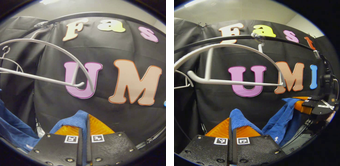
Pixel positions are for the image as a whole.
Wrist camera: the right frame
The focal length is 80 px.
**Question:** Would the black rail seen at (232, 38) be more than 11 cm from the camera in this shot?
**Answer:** yes

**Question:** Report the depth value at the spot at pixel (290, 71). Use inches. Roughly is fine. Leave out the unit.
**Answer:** 24

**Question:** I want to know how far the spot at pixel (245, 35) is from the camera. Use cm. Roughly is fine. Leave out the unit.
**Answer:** 18

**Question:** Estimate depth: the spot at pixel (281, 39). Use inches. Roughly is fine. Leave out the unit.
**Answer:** 9

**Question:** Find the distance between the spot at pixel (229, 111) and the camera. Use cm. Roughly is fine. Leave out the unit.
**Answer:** 56

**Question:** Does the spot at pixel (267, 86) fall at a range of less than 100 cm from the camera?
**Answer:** yes

